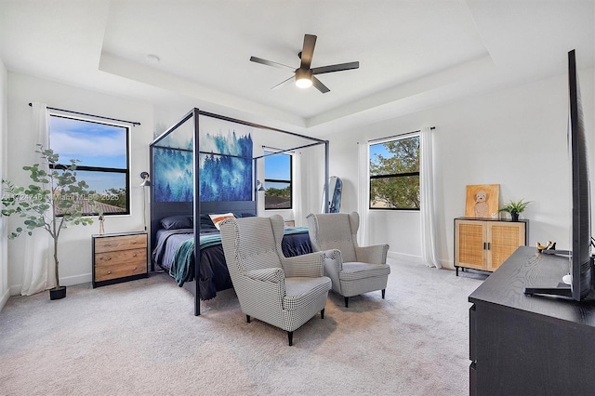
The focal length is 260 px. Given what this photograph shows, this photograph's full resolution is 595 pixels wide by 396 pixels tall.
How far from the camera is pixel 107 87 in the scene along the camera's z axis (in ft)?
12.1

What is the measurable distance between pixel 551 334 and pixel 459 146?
4117mm

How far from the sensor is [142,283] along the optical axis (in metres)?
3.66

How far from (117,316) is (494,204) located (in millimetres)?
4978

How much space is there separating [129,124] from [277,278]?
142 inches

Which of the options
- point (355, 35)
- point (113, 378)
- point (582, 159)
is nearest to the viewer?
point (582, 159)

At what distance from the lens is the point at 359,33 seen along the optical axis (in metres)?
2.84

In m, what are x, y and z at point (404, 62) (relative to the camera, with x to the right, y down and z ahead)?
(1.40, -1.77, 3.44)

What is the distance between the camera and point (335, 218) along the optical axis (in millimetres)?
3506

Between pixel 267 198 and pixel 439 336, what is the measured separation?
175 inches

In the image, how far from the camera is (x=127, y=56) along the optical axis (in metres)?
3.25

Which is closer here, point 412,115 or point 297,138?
point 412,115

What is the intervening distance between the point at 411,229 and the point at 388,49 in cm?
306

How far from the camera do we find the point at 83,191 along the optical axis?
3326mm

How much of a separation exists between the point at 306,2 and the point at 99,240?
12.3 ft

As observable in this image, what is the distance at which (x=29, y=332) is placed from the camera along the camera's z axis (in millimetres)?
2332

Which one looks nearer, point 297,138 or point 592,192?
point 592,192

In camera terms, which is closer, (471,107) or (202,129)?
(471,107)

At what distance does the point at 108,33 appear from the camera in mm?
2770

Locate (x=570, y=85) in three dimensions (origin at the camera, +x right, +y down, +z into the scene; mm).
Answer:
(944, -387, 910)

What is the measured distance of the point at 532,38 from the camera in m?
2.64

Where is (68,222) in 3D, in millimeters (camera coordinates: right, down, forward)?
(-3132, 337, 3596)

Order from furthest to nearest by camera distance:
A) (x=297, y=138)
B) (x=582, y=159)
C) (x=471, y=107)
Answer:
(x=297, y=138) > (x=471, y=107) > (x=582, y=159)
